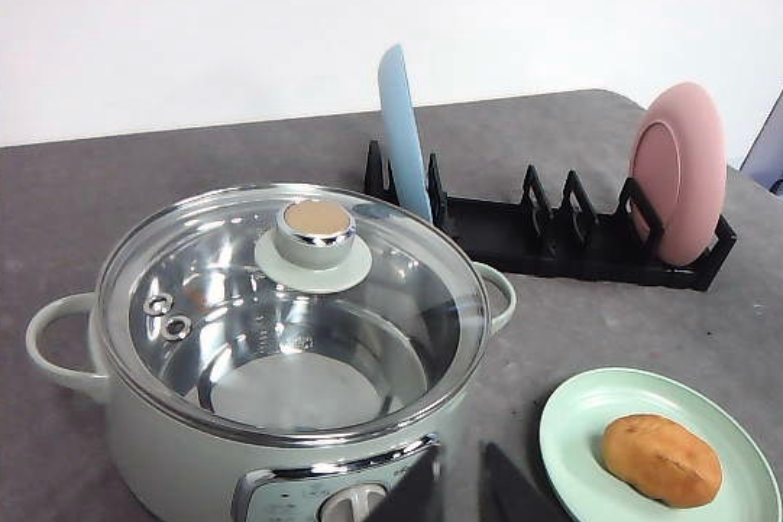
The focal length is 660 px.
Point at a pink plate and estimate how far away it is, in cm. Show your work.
Pixel: (676, 158)
Endpoints: (678, 84), (678, 265)
Span in pixels = 265 - 84 = 181 px
True span ≈ 19.6 cm
Distance = focal length * true span / span in pixels = 660 * 19.6 / 181 = 71.5 cm
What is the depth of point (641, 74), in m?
1.32
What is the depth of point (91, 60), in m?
0.70
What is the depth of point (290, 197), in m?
0.51
